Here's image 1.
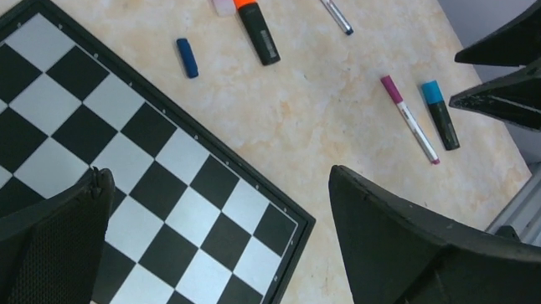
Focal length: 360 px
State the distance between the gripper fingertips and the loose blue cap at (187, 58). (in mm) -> That's about 239 millimetres.
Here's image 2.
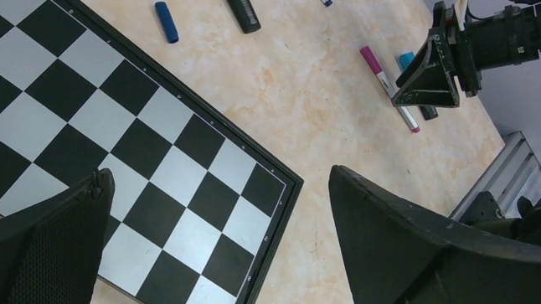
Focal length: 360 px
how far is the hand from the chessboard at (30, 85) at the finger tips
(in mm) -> Roughly 174 millimetres.
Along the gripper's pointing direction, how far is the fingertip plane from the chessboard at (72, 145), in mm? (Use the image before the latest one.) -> It's 81 millimetres.
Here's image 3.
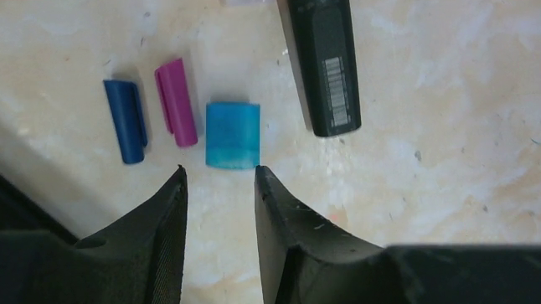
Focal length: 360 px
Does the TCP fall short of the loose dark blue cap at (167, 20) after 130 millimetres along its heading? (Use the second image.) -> yes
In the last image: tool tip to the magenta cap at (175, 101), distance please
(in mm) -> Close to 43 millimetres.
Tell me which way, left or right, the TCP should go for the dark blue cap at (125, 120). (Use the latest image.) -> Hmm, left.
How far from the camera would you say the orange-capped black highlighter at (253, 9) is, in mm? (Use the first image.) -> 415 millimetres or so.
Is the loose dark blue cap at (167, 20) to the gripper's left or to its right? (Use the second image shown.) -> Confirmed: left.
